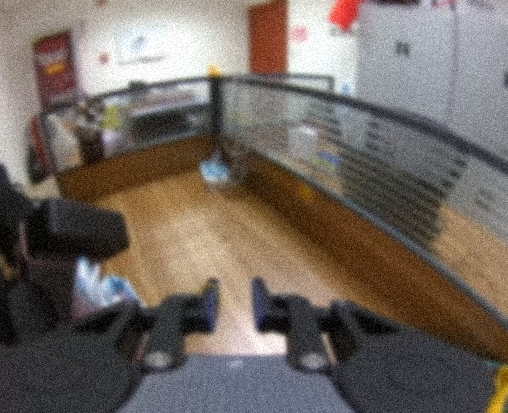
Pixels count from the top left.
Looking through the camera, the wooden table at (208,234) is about 65.1 centimeters away.
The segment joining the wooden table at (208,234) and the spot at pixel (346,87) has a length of 252.2 centimeters.
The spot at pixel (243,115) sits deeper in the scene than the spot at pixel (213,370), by 71.7 centimeters.
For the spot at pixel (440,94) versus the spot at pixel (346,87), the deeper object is the spot at pixel (346,87).
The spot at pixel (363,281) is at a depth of 52.2 centimeters.
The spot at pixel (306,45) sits 274.8 centimeters from the camera.
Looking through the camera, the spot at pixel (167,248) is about 60.1 centimeters away.
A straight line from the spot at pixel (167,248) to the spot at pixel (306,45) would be 310.8 centimeters long.
